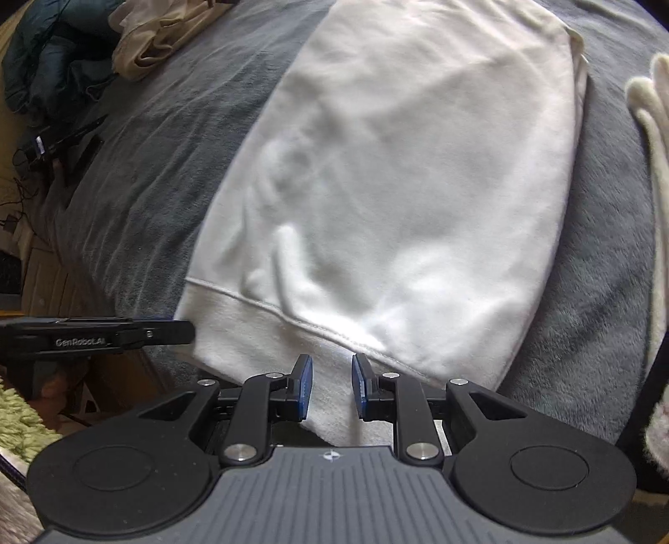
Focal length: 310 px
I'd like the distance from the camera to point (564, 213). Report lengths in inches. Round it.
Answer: The depth is 7 in.
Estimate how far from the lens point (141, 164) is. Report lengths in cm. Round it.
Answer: It's roughly 37 cm from the lens.
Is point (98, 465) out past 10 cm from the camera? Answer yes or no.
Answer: No.
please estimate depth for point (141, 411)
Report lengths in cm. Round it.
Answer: About 7 cm.
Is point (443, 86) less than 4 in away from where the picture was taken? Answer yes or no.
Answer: No.
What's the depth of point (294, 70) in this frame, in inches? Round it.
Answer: Depth: 11 in.
